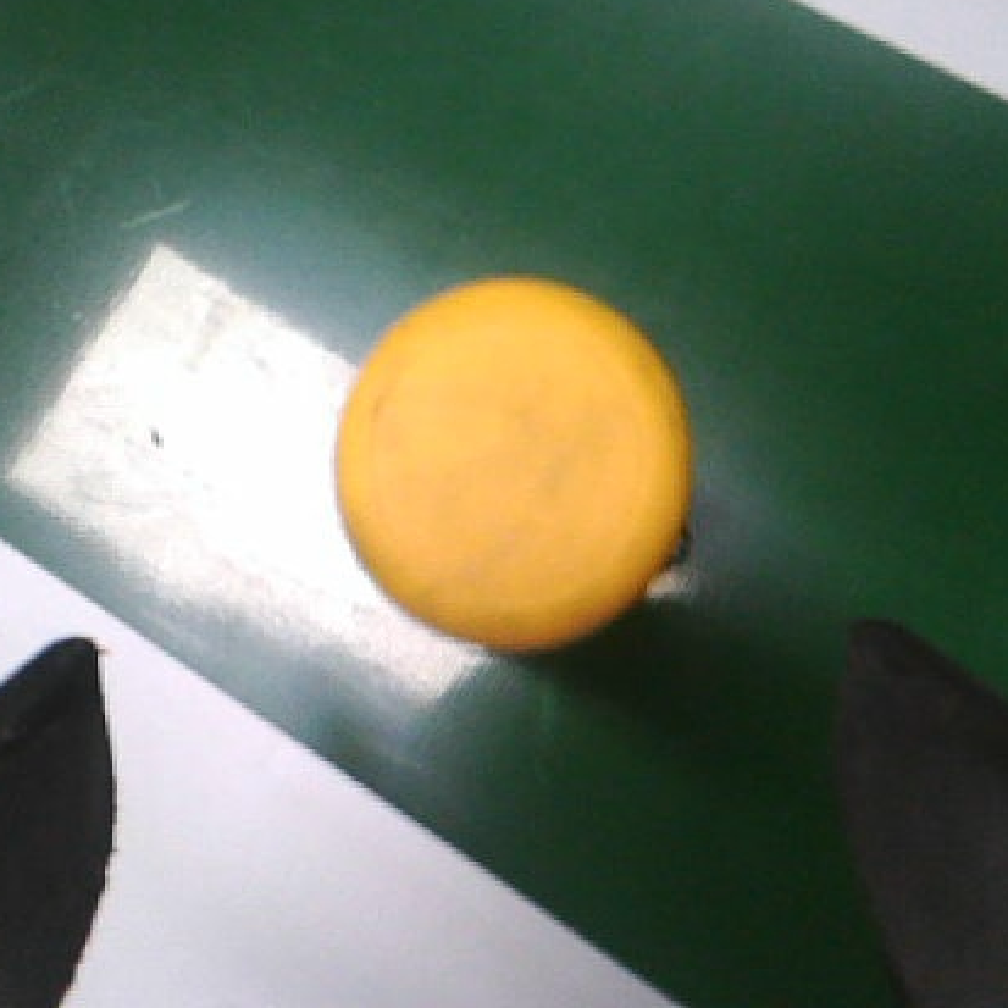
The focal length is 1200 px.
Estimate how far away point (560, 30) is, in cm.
21.1
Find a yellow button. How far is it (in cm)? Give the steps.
Position in the image: (516, 445)
Endpoints: (513, 279), (513, 650)
Size in the image = 650 - 279 = 371 px
Real size: about 3.7 cm
Depth = focal length * real size / size in the image = 1200 * 3.7 / 371 = 12.0 cm
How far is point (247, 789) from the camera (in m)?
0.26
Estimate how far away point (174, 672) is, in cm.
27.1
